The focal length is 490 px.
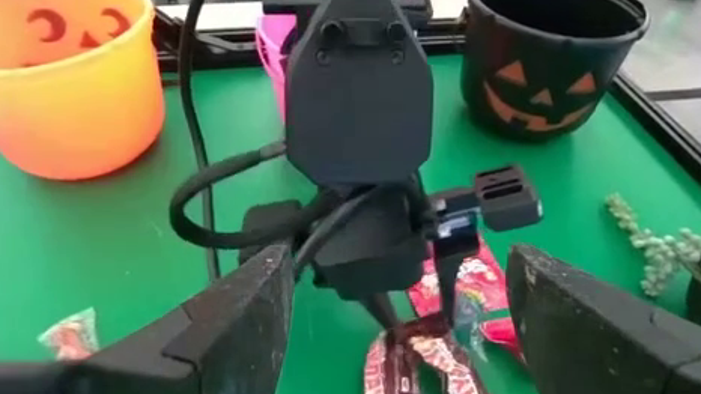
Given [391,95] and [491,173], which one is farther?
[491,173]

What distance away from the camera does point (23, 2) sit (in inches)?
18.07

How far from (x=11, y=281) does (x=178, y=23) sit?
1.090 ft

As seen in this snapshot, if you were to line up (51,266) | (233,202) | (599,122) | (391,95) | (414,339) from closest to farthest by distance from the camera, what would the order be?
1. (391,95)
2. (414,339)
3. (51,266)
4. (233,202)
5. (599,122)

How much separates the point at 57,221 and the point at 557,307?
0.449 meters

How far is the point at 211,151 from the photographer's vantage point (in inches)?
19.59

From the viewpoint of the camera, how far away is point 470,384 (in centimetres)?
32.0

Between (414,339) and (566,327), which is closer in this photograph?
(566,327)

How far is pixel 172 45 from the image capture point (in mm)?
581

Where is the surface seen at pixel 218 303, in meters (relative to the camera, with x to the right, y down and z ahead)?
(-0.020, 0.016, 0.076)

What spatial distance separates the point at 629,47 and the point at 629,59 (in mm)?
2324

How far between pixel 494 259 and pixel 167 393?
0.393 meters

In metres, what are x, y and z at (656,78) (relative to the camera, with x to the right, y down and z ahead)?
(1.456, -0.561, 2.280)

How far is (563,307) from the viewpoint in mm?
83

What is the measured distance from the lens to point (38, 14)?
1.540ft

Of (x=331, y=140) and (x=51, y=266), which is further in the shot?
(x=51, y=266)

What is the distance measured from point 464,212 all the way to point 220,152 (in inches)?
11.47

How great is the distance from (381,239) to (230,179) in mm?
269

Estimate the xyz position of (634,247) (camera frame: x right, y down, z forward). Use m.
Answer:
(0.256, 0.045, 0.436)

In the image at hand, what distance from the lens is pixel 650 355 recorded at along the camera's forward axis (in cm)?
6.3

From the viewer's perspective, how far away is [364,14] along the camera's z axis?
0.607 ft

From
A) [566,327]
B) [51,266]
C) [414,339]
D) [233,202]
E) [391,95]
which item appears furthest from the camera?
[233,202]

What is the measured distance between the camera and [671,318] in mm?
71
